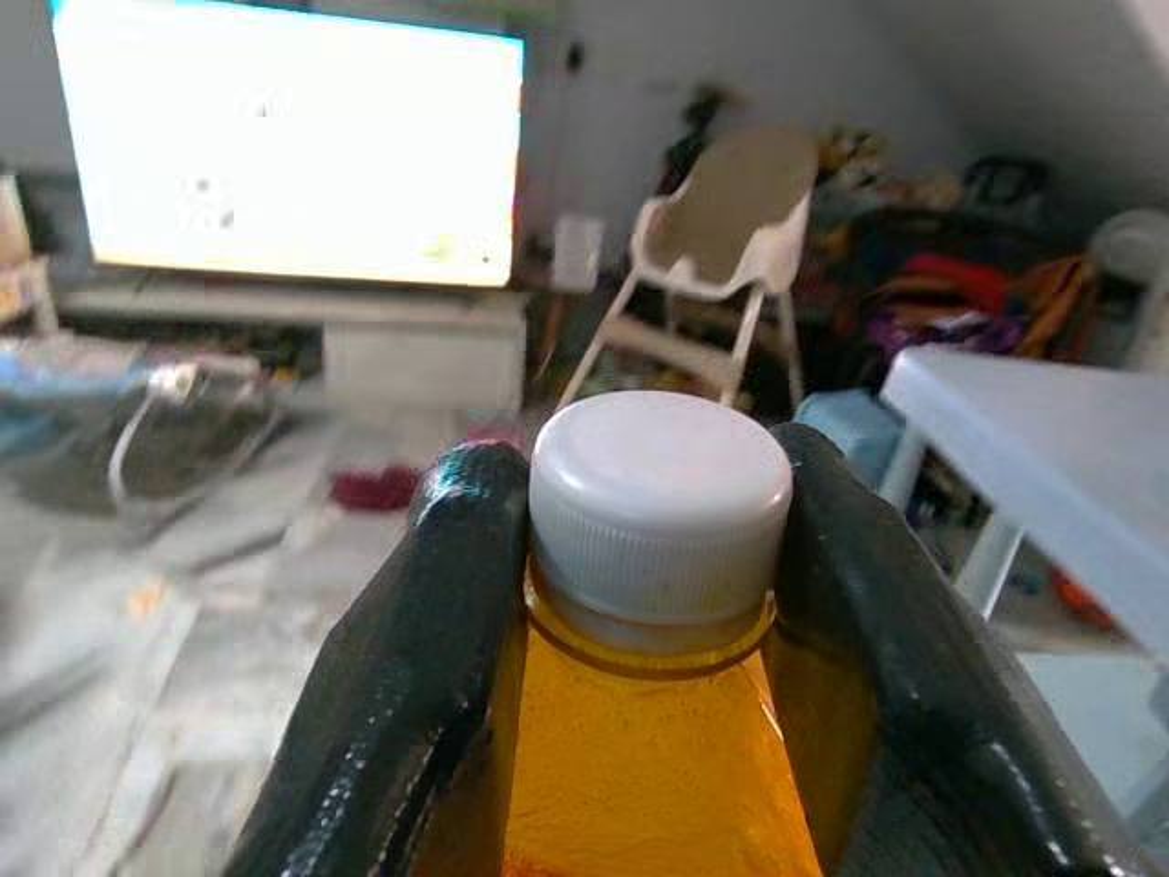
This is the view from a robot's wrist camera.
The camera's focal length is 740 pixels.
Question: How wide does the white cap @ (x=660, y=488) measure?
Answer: Looks like 2.5 centimetres.

